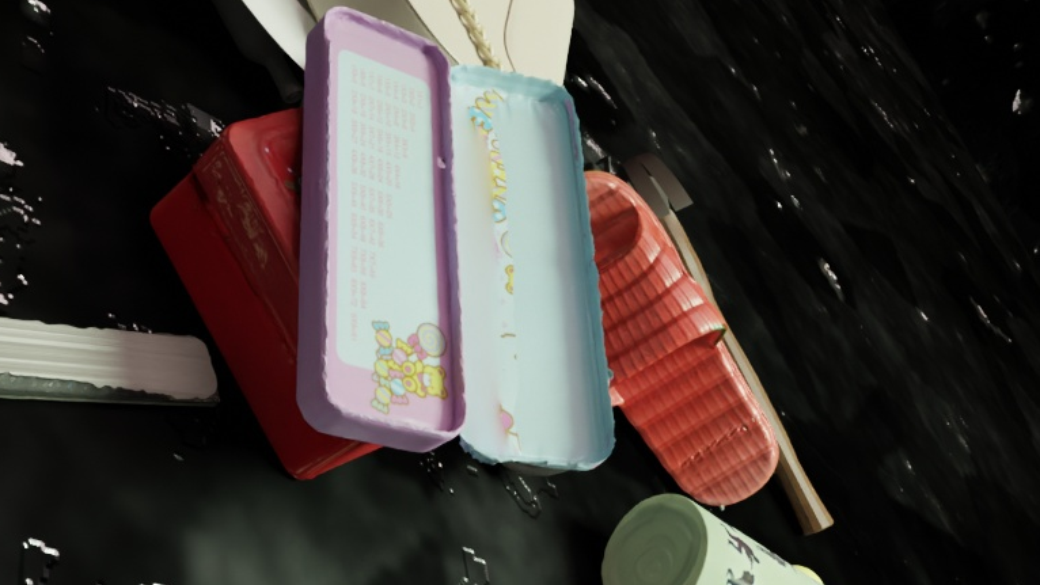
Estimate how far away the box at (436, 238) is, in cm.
57.2
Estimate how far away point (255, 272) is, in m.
0.552
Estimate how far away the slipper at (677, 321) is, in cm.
81.1
